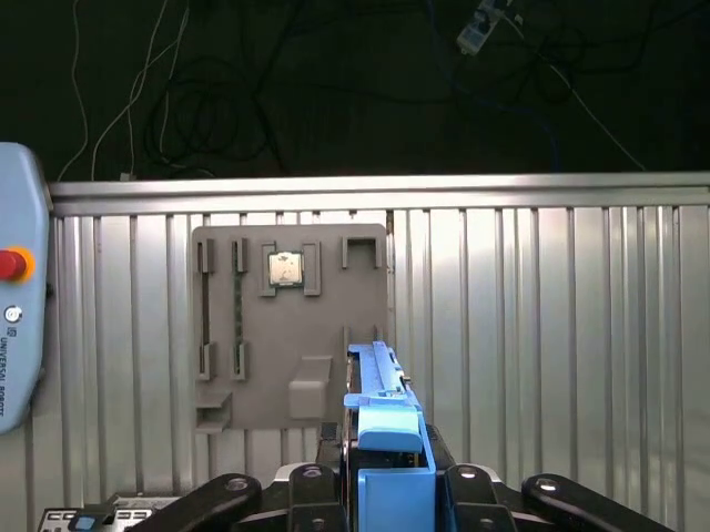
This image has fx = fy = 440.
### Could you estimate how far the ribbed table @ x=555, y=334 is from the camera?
48.2 cm

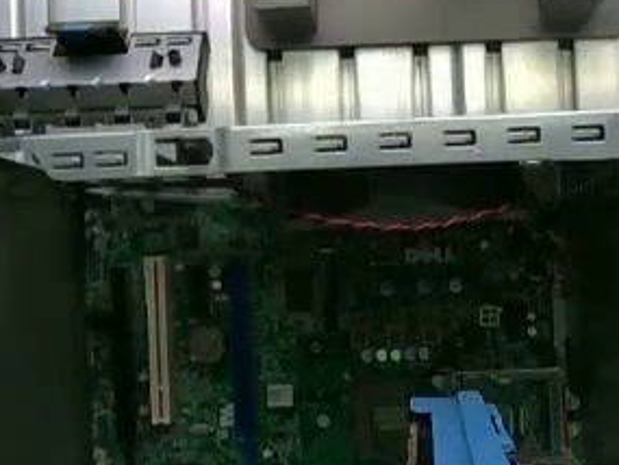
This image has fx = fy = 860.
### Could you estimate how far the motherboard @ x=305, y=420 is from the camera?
45.2 cm

